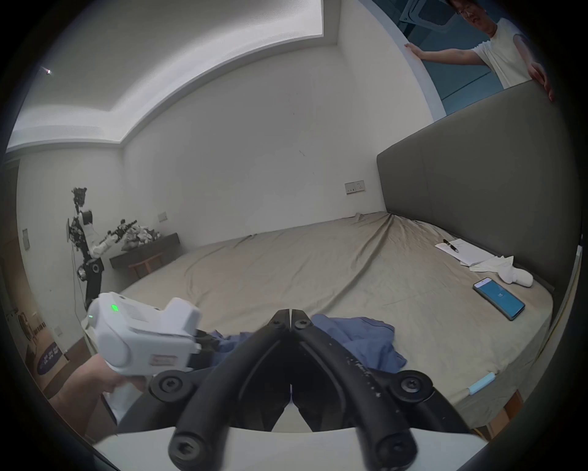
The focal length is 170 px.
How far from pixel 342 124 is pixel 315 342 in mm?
1649

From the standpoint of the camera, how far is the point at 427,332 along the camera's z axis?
0.780ft

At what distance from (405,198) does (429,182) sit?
0.322 m

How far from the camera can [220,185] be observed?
156.5 centimetres

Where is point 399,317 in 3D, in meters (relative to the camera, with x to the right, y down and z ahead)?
(0.229, 0.178, 0.306)

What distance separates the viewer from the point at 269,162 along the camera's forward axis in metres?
1.462

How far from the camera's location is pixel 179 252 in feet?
6.033

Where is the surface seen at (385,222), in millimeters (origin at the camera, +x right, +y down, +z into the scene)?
(597, -89, 1042)

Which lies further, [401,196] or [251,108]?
[251,108]

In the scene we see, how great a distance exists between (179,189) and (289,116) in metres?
1.403

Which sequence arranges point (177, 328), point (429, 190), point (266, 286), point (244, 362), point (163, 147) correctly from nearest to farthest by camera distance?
point (244, 362)
point (177, 328)
point (266, 286)
point (429, 190)
point (163, 147)

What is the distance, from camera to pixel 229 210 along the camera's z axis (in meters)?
1.621

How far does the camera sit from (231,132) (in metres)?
1.419

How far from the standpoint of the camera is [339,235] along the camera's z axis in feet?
3.313

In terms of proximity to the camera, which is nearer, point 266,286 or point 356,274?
point 356,274

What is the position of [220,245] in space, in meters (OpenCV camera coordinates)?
(-0.696, 0.089, 1.537)

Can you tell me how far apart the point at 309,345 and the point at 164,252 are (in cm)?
206.0

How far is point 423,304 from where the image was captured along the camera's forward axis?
31.1cm

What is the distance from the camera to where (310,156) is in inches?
55.38

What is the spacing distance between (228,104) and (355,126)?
125.3cm

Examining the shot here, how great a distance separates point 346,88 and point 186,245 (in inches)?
93.75

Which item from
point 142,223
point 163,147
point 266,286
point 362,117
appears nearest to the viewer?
point 266,286

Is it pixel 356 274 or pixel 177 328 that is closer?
pixel 177 328
